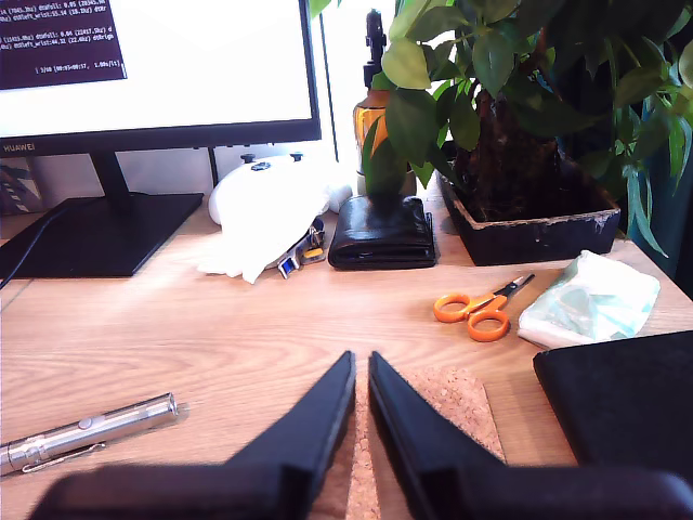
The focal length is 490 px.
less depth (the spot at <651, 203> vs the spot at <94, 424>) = spot at <94, 424>
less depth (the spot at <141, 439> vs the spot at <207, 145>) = spot at <141, 439>
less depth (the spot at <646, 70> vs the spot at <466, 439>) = spot at <466, 439>
